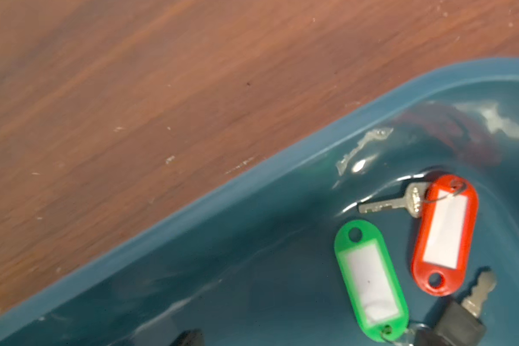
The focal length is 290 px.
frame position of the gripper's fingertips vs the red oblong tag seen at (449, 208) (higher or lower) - Lower
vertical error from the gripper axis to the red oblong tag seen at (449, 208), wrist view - 2.1 centimetres up
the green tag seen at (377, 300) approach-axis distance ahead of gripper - 2.0 centimetres
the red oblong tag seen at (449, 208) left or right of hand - Right
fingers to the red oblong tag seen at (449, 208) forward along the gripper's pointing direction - 3.7 centimetres
